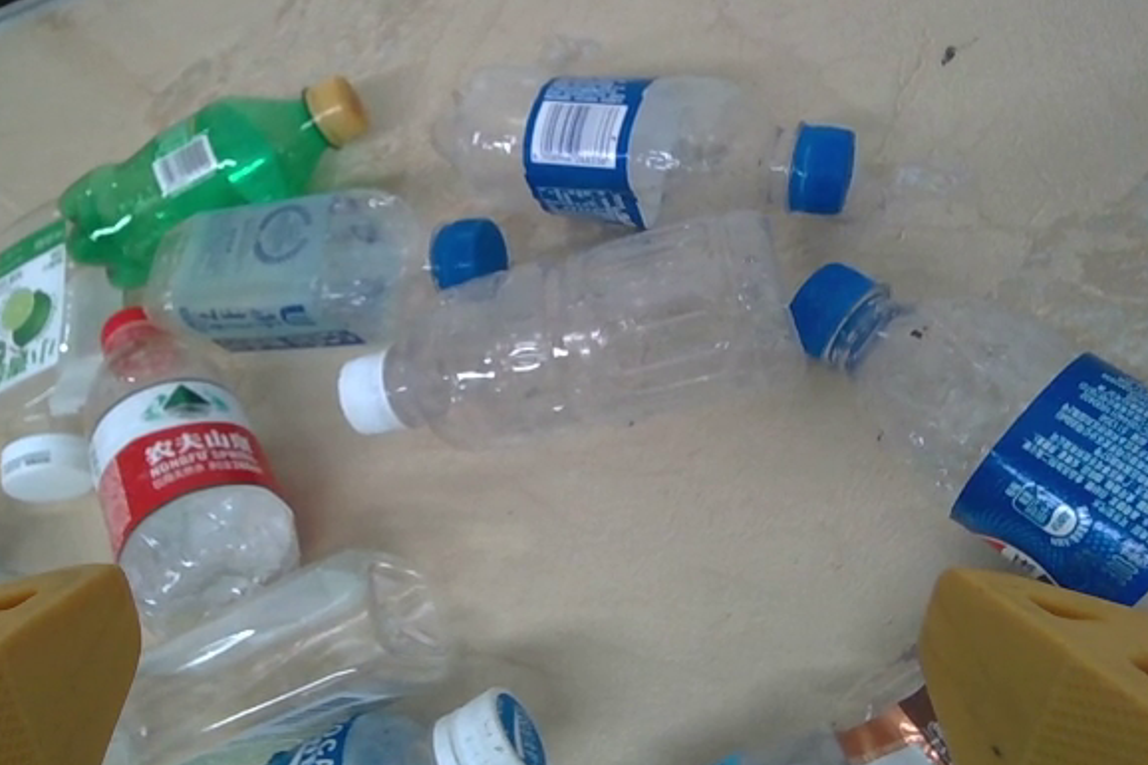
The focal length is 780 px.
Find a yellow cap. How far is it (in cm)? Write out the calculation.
Pixel: (338, 112)
Edges: (323, 82), (351, 139)
Span in pixels = sqrt((351 - 323)**2 + (139 - 82)**2) = 64 px
True span ~ 3.0 cm
Distance = focal length * true span / span in pixels = 780 * 3.0 / 64 = 36.6 cm
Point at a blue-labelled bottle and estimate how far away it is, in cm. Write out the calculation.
Pixel: (1035, 440)
Edges: (946, 505), (1050, 329)
Span in pixels = sqrt((1050 - 946)**2 + (505 - 329)**2) = 204 px
True span ~ 5.3 cm
Distance = focal length * true span / span in pixels = 780 * 5.3 / 204 = 20.3 cm
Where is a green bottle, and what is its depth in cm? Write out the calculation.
Pixel: (245, 148)
Edges: (70, 254), (354, 91)
Span in pixels = sqrt((354 - 70)**2 + (254 - 91)**2) = 327 px
True span ~ 16.6 cm
Distance = focal length * true span / span in pixels = 780 * 16.6 / 327 = 39.6 cm
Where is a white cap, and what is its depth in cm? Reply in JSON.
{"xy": [42, 465], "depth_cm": 35.4}
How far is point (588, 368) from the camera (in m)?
0.25
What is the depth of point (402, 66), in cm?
41.8
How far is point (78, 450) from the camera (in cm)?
36.2
